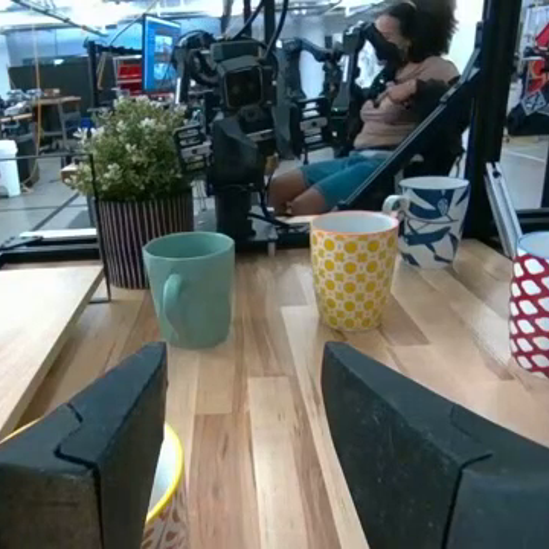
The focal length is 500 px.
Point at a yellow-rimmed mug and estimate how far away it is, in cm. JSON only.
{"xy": [353, 235], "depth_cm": 45.8}
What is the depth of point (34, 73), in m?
4.593
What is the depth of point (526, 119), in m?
0.884
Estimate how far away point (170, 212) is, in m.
0.619
